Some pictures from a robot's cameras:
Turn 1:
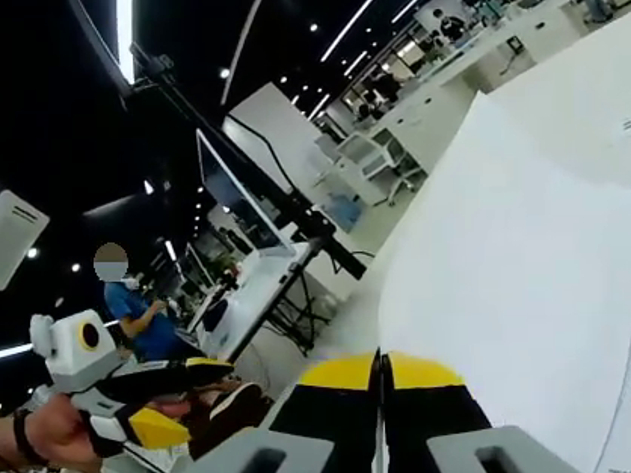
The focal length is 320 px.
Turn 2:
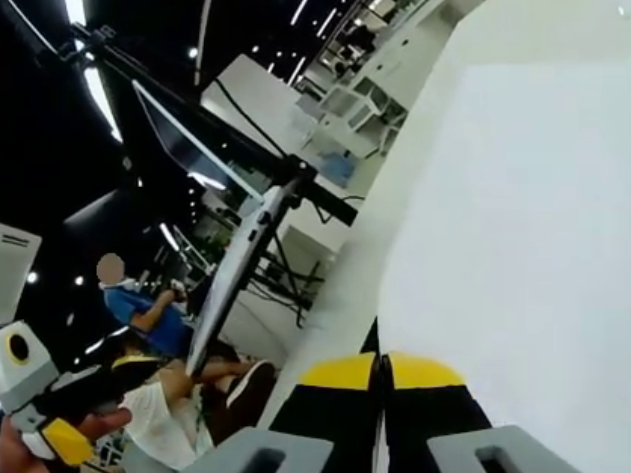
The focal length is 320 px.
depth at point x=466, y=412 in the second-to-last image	65 mm
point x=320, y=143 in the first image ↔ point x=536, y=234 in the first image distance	3730 mm
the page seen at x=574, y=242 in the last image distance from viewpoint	131 mm
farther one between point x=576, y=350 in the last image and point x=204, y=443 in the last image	Point x=204, y=443 in the last image
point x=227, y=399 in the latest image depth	1158 mm
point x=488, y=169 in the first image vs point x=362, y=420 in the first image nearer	Point x=362, y=420 in the first image
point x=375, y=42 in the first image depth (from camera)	4867 mm
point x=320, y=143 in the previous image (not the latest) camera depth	3820 mm
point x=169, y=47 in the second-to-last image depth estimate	2743 mm
